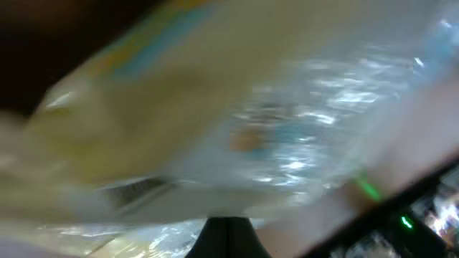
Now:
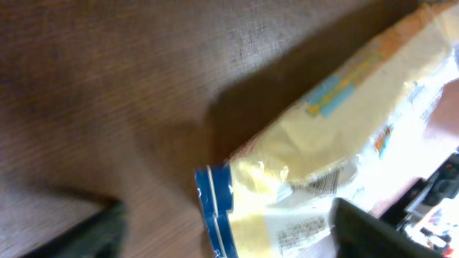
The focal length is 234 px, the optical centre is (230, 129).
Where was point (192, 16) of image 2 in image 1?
out of view
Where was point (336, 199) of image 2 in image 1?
moved
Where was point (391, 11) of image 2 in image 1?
out of view
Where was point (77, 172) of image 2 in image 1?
out of view
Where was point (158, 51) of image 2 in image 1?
out of view
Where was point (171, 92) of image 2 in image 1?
out of view
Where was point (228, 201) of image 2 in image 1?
moved
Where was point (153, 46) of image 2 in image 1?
out of view
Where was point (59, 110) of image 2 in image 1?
out of view
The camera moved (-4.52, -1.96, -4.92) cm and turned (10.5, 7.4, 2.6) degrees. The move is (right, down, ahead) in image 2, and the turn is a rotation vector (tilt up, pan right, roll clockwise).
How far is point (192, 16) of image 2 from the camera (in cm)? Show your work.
In image 1: out of view, so can't triangulate
Estimated depth ≈ 7.6 cm
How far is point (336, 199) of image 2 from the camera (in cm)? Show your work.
In image 1: it moved, so can't triangulate
Estimated depth ≈ 9.2 cm
